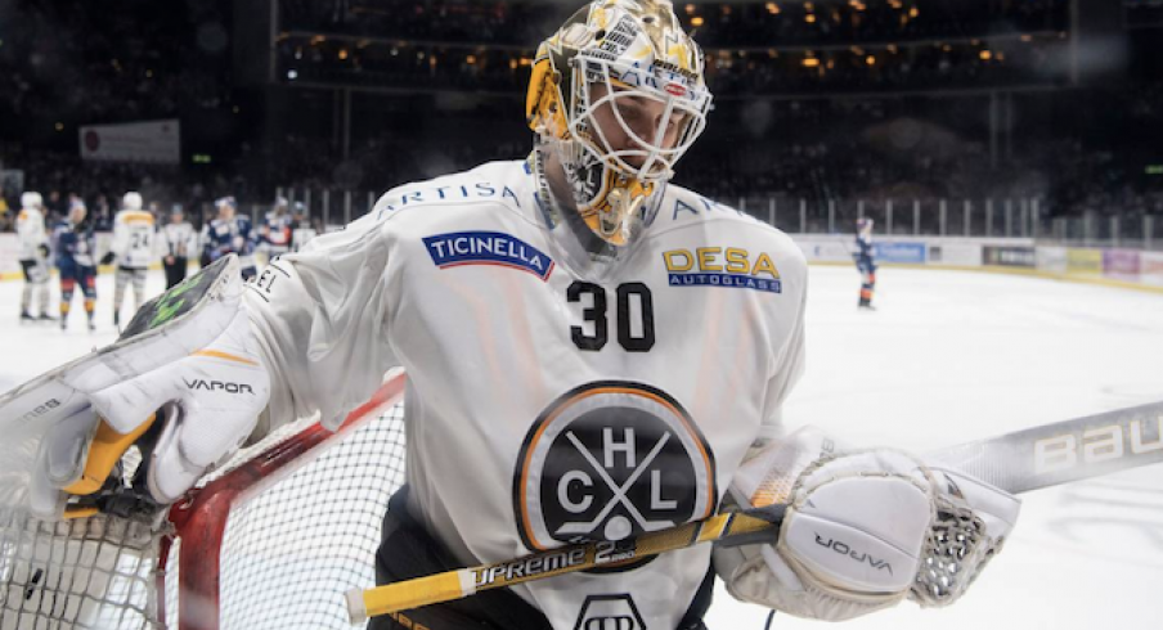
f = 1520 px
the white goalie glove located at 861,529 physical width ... 0.2 m
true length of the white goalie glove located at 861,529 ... 0.4 m
